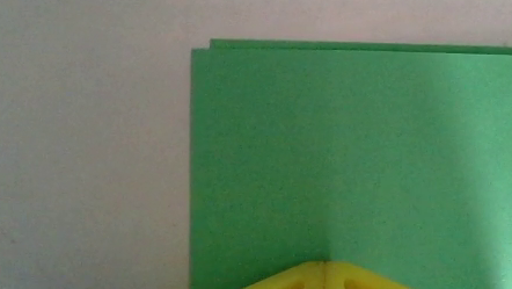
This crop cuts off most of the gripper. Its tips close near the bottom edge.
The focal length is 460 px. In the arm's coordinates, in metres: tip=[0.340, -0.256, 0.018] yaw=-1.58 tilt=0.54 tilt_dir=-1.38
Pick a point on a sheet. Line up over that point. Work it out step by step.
Sheet: at (387, 164)
Where the gripper would land: (322, 284)
Gap right in the image ≈ 0.013 m
Gap up in the image ≈ 0.025 m
Image right, in the arm's axes = (cos(yaw), sin(yaw)) = (cos(-1.58), sin(-1.58)) = (-0.009, -1.000)
Image up, in the arm's axes = (-sin(yaw), cos(yaw)) = (1.000, -0.009)
Move = gap right * image right + gap up * image up = 0.013 * (-0.009, -1.000) + 0.025 * (1.000, -0.009) = (0.025, -0.013) m
Target = tip + move = (0.340, -0.256) + (0.025, -0.013) = (0.365, -0.269) m
Distance to move = sqrt(0.025^2 + (-0.013)^2) = 0.028 m
Lined up to begin with (within 0.02 m)? 0.028 >= 0.02, so no
